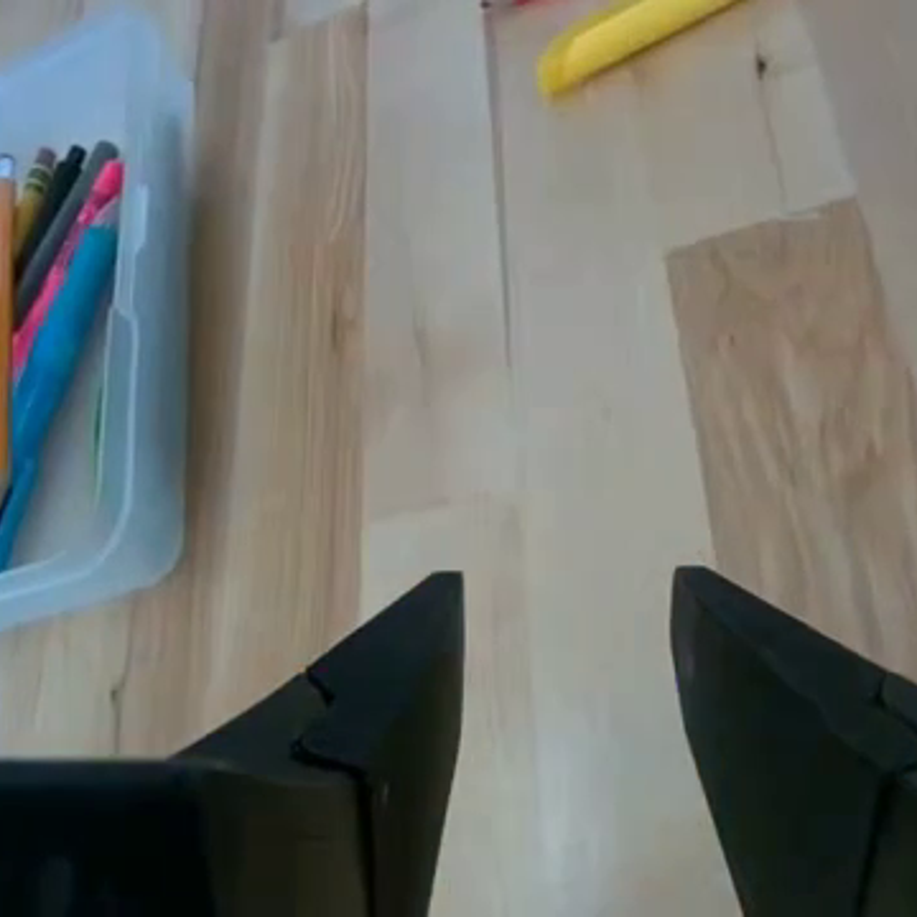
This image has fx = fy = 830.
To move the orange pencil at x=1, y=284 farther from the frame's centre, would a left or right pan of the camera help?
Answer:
Right
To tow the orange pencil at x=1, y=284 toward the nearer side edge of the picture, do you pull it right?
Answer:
No
